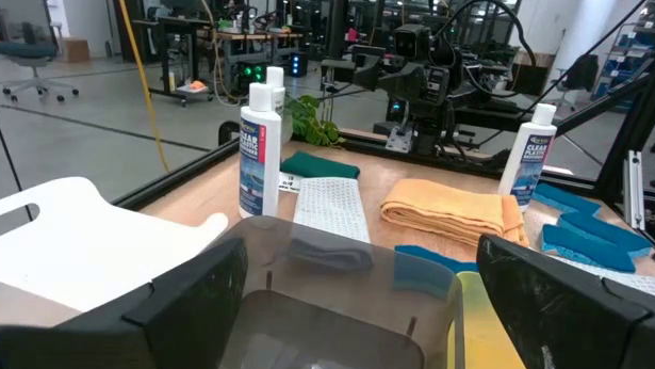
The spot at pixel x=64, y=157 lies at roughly 259 centimeters from the camera.
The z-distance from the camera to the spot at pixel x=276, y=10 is 479 centimeters.
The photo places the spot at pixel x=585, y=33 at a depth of 396 centimeters.
